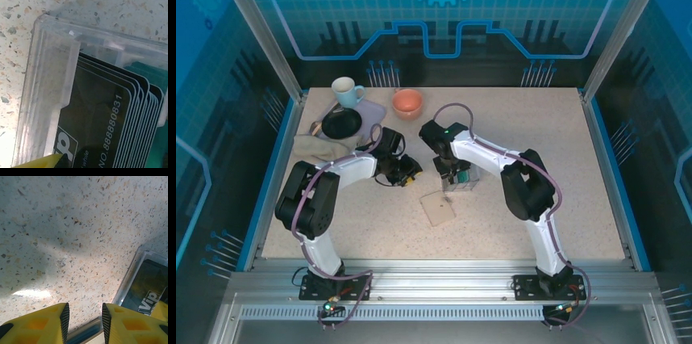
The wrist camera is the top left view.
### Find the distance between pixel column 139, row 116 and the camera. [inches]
~3.0 inches

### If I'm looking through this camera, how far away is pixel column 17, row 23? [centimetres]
~11.5 centimetres

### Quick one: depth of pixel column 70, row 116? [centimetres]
~9.6 centimetres

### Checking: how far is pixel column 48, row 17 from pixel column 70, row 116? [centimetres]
~5.0 centimetres

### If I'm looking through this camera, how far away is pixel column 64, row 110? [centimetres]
~9.9 centimetres

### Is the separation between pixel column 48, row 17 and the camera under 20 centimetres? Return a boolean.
True

